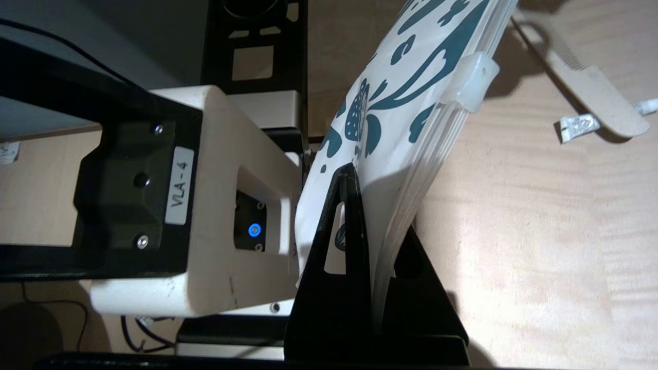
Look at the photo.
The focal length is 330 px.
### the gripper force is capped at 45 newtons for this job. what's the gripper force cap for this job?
the gripper force is capped at 45 newtons.

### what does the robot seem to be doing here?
it seems to be handling a patterned zip bag with its gripper, maybe to open or close it.

### How far does the zip slider seen at (x=475, y=82) lie from the point of view of this shot?
The zip slider seen at (x=475, y=82) lies at roughly 6.8 cm from the camera.

### So how far away from us is point (x=381, y=292) in this picture?
From where the picture was taken, point (x=381, y=292) is about 7.2 cm away.

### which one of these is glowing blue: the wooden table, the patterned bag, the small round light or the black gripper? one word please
light

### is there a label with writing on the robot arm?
yes, there's a small label that reads vla-4.

